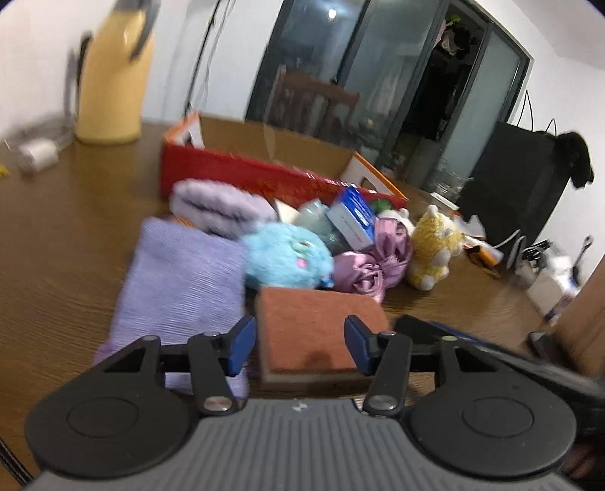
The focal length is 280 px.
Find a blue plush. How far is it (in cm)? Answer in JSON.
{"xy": [287, 257], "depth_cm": 23.3}
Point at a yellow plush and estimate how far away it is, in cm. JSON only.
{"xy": [435, 245], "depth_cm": 27.7}
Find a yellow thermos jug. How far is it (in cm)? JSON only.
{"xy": [113, 75], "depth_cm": 32.9}
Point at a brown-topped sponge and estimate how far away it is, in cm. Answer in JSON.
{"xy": [318, 325], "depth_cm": 18.8}
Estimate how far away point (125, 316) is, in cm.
15.2
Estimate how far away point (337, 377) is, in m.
0.17
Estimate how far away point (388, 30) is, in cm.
162.3
